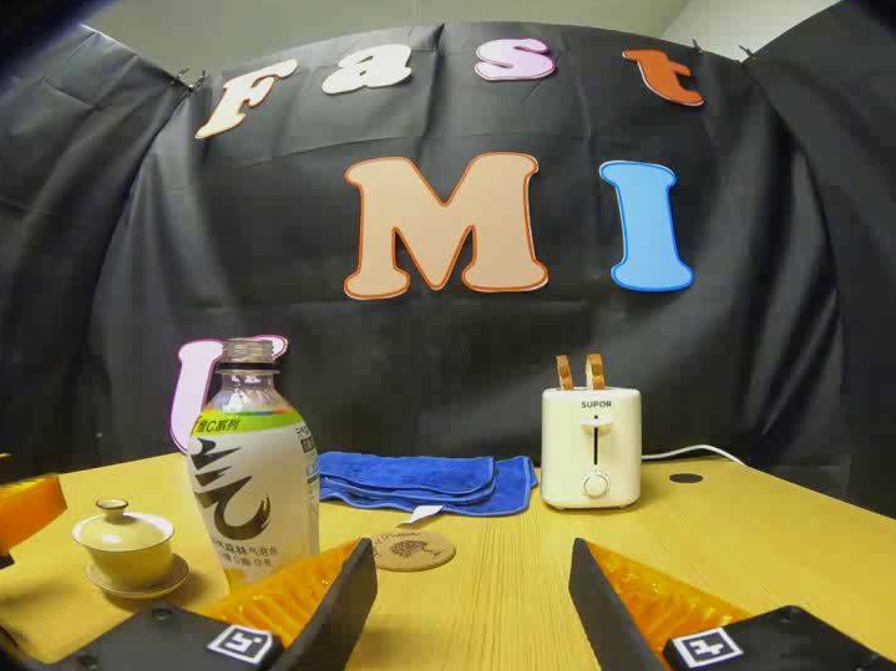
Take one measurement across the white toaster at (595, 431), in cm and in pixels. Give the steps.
Actual span ≈ 12.2 cm
Edge pixels: (542, 431), (641, 431)
Apparent span = 641 - 542 = 99 px
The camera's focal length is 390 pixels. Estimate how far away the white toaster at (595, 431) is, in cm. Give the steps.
Depth = focal length * actual span / apparent span = 390 * 12.2 / 99 = 48.1 cm
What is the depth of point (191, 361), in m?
0.65
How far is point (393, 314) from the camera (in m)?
0.62
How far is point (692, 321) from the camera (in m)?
0.58
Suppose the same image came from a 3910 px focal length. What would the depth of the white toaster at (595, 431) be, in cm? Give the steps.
Depth = focal length * actual span / apparent span = 3910 * 12.2 / 99 = 481.8 cm
